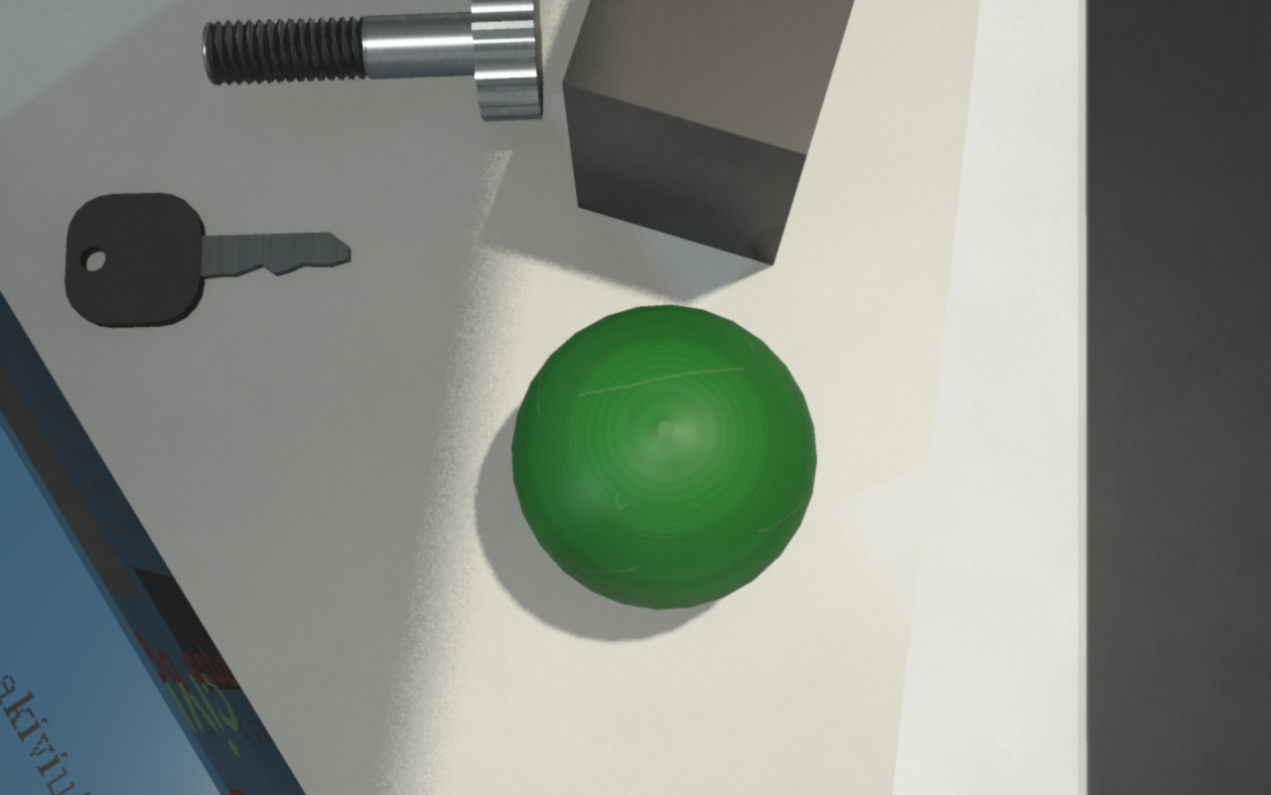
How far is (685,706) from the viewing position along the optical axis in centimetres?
22.9

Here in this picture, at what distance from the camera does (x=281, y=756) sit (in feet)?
0.74

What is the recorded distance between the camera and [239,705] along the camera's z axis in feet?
0.73

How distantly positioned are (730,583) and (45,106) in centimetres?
13.8

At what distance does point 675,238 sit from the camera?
243mm

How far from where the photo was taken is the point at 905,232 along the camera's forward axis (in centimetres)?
24.3

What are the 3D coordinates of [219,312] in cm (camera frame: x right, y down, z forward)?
(-6.6, -1.3, 24.1)

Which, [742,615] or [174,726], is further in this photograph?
[742,615]

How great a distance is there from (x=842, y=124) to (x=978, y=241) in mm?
34

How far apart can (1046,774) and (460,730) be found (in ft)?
0.31

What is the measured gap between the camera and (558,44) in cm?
25.0

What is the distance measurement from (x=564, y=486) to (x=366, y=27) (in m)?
0.08

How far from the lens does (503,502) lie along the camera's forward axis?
0.23m

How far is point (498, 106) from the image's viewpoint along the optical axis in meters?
0.23

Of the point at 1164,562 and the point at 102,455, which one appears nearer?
the point at 102,455

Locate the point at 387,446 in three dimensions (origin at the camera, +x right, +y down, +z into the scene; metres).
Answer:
(-0.039, 0.008, 0.237)
